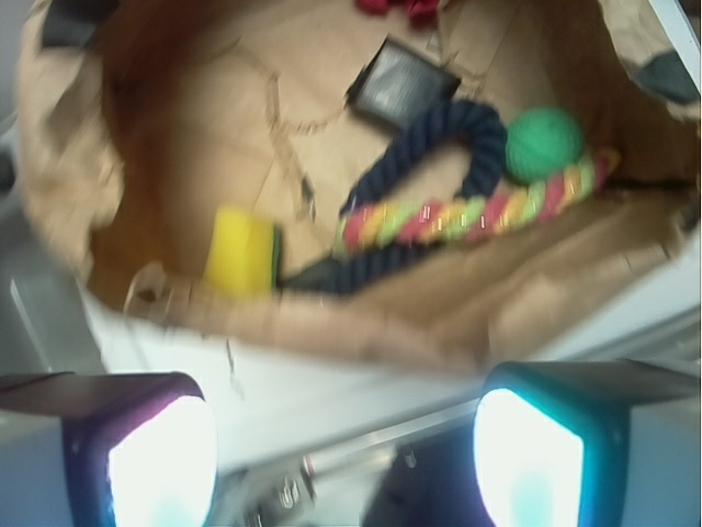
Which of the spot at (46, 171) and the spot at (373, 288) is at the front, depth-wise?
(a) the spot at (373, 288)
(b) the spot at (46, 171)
b
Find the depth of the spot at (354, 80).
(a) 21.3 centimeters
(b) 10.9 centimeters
a
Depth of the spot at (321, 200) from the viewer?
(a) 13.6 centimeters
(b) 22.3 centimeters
b
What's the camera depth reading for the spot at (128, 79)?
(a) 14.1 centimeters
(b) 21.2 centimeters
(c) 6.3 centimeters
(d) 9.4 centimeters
b
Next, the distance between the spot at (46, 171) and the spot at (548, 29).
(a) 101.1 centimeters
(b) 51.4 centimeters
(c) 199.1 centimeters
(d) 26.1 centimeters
d
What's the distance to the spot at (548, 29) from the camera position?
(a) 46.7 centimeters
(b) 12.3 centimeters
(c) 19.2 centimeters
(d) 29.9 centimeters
c
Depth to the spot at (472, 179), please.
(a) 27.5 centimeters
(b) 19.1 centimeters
b
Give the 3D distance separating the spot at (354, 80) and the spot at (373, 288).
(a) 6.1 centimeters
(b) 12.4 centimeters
b
